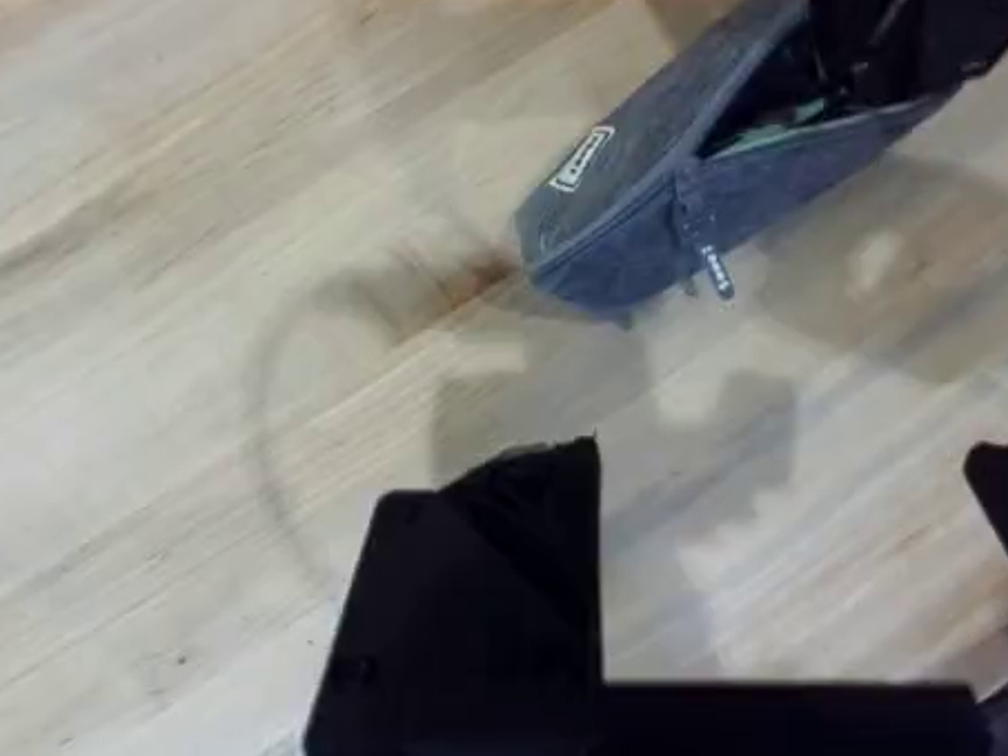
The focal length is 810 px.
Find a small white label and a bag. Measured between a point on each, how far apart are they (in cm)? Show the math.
Small white label: at (568, 178), depth: about 38.7 cm
Bag: at (791, 94), depth: about 37.6 cm
Difference in the image plane: about 11.0 cm
Depth difference = 38.7 - 37.6 = 1.1 cm
Distance = sqrt(difference in the image plane^2 + depth difference^2) = sqrt(11.0^2 + 1.1^2) = 11.1 cm
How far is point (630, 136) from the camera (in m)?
0.367
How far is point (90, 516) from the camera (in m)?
0.401
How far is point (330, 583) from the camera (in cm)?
42.1
